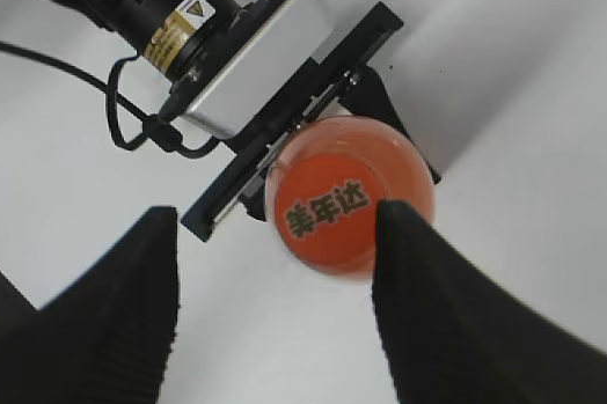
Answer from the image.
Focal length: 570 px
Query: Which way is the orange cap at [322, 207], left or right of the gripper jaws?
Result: right
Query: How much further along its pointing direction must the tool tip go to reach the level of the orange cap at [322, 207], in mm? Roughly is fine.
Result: 47
